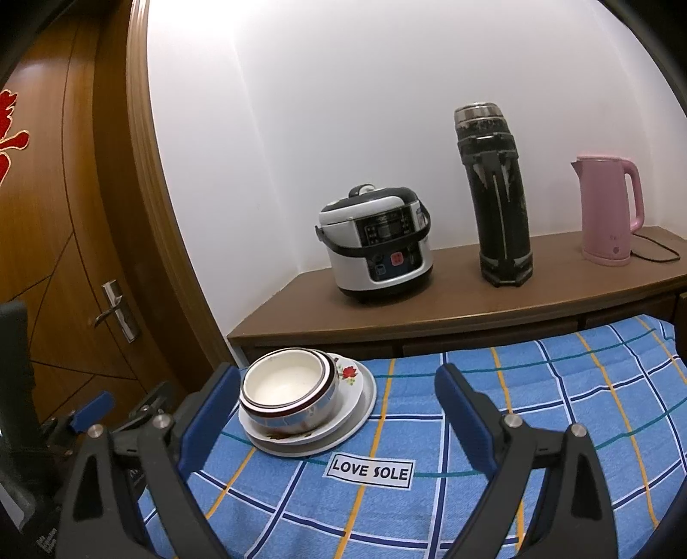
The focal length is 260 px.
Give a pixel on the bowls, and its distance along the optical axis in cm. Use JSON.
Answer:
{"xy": [287, 394], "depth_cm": 29.7}

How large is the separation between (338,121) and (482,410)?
2.629ft

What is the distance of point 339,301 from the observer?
0.571m

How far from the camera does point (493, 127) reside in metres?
0.311

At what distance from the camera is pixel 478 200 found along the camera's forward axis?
1.297 ft

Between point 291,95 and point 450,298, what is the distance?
75.4 centimetres

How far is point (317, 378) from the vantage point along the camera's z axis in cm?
30.6

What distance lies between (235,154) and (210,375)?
582mm

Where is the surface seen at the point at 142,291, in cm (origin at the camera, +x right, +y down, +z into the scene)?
(-45.0, -0.6, 49.3)

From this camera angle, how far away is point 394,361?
1.301 ft

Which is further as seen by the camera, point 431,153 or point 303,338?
point 431,153

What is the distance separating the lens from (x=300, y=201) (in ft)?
2.611

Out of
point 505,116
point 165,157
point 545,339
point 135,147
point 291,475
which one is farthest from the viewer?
point 505,116

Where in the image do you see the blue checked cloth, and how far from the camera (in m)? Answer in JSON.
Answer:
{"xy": [540, 402], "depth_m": 0.223}

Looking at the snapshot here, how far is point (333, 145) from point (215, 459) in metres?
0.799

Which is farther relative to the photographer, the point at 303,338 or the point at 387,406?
the point at 303,338

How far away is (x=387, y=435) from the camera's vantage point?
27.1cm

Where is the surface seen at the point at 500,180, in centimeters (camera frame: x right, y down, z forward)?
(26.1, -18.0, 33.1)

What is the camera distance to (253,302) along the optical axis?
66.5 centimetres
